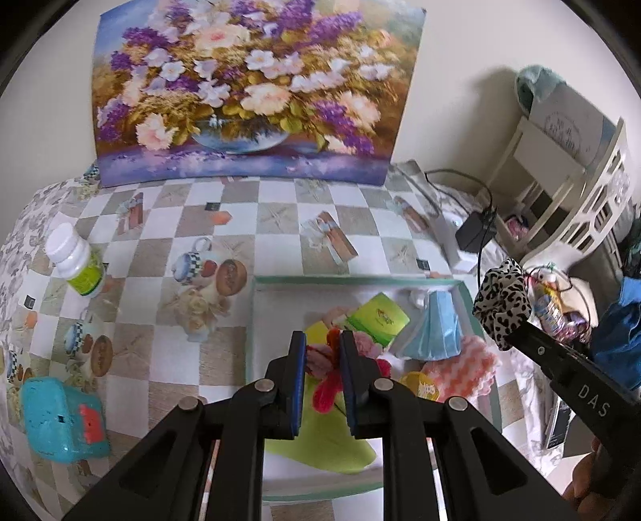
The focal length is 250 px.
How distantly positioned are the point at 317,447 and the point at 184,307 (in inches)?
8.35

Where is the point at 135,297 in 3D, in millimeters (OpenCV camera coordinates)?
(-236, 28, 251)

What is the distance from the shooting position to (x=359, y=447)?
18.4 cm

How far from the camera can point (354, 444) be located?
185 millimetres

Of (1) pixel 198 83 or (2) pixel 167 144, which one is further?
(2) pixel 167 144

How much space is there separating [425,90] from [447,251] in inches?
13.73

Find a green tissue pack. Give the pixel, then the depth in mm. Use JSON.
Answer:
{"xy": [379, 319], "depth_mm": 241}

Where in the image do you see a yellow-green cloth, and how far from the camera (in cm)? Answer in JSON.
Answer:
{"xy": [321, 437], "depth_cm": 18.8}

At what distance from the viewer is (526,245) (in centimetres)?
43.9

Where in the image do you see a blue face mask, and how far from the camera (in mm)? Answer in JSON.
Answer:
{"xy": [435, 333], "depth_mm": 236}

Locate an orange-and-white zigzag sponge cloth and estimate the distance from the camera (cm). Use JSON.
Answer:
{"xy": [477, 367], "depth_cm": 19.9}

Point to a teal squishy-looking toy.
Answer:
(60, 417)

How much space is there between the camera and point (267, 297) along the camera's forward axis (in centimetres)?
28.3

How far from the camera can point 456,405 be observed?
0.06 meters

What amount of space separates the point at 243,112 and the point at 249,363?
0.38 metres

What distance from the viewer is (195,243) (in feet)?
1.02

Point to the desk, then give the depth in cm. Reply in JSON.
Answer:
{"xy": [281, 237], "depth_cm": 34.1}

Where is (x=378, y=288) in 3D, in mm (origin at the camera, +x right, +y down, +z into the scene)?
(77, 17, 312)

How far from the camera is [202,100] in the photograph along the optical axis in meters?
0.30

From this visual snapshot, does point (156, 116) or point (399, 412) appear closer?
point (399, 412)

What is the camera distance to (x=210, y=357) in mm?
236

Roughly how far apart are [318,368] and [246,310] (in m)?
0.17

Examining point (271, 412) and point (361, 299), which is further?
point (361, 299)
